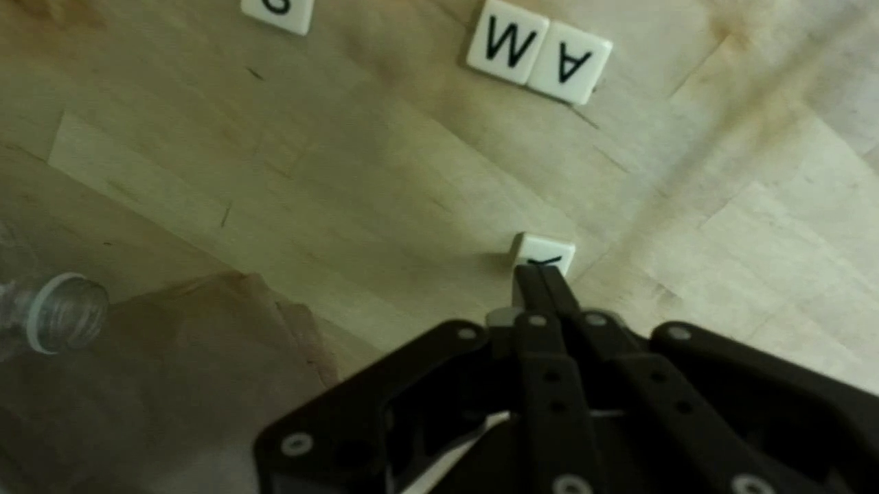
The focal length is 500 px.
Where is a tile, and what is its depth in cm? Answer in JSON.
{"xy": [511, 28], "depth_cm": 14.0}
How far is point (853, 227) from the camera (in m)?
0.168
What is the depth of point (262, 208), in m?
0.179
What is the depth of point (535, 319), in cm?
12.7
